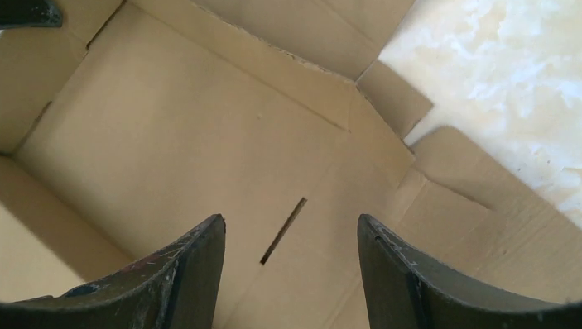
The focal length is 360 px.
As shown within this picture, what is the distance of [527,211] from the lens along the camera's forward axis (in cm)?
22.5

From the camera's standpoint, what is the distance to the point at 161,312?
7.8 centimetres

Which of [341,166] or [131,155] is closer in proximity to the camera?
[341,166]

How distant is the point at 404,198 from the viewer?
0.825 ft

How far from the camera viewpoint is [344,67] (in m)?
0.278

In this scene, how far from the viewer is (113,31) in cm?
34.5

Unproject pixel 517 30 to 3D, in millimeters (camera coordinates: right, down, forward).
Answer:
(158, -94, 244)

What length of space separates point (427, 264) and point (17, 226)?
29.8cm

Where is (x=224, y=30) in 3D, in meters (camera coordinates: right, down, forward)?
(-0.049, -0.099, 0.267)

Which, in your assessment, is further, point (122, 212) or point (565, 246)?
point (122, 212)

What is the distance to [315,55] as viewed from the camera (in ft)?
0.940

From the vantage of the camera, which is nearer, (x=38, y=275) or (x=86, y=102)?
(x=38, y=275)

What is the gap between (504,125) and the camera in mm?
240

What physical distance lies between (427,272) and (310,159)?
0.195 m

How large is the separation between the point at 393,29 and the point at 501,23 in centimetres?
7.4

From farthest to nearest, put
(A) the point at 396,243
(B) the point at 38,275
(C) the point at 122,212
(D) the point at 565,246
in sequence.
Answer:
(C) the point at 122,212, (B) the point at 38,275, (D) the point at 565,246, (A) the point at 396,243

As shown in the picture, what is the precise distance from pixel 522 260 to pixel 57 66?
1.342 ft

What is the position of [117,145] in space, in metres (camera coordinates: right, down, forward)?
(-0.160, -0.017, 0.333)

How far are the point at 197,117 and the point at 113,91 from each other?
0.092 metres

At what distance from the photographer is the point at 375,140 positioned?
254 millimetres

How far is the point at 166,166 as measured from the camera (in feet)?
1.046

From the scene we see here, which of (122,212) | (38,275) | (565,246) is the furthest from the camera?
(122,212)

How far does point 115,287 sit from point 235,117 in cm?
23.7
